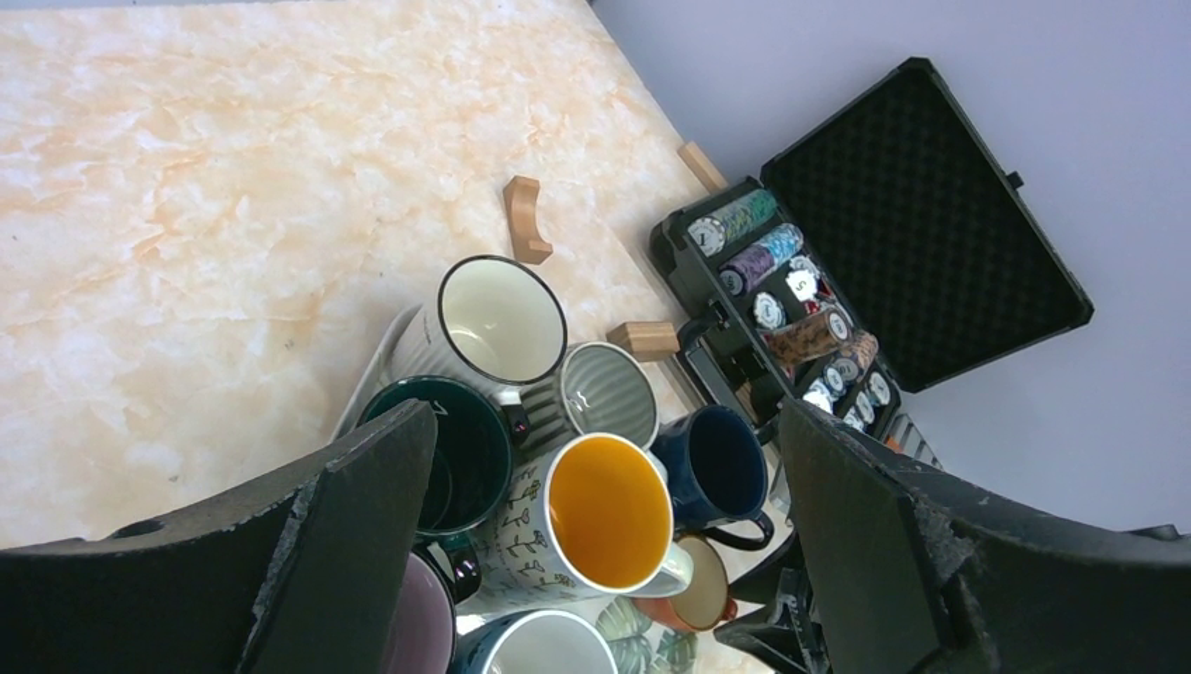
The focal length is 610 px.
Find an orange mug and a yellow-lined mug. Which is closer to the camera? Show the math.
Orange mug: pixel (701, 607), depth ≈ 42.7 cm
Yellow-lined mug: pixel (606, 494), depth ≈ 37.7 cm
Compare the depths: 37.7 < 42.7
Answer: yellow-lined mug
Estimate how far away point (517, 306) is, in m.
0.42
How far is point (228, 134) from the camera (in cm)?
42.3
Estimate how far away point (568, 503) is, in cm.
39.2
